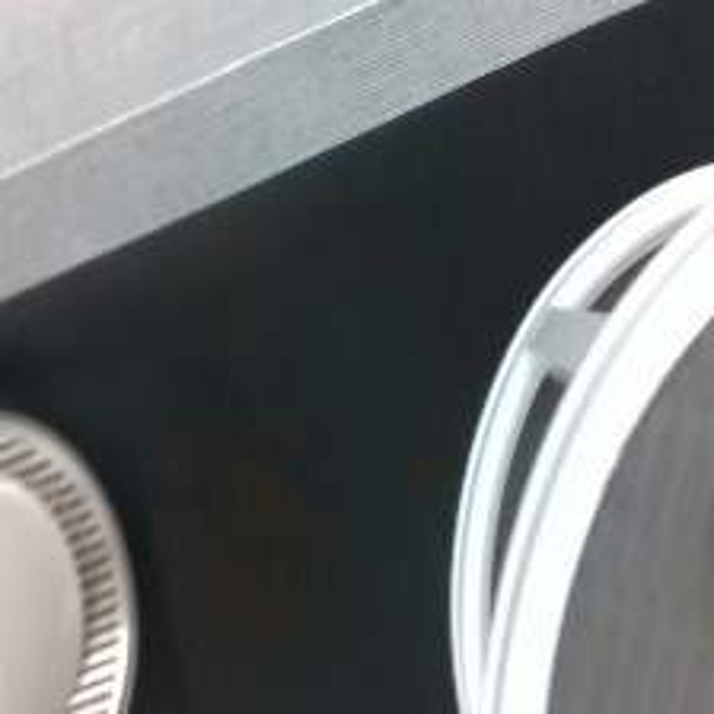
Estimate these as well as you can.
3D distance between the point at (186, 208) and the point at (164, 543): 12.2 centimeters
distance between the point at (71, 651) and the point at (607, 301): 29.3 centimeters
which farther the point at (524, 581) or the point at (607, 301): The point at (607, 301)
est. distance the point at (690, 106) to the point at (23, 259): 36.0 centimeters
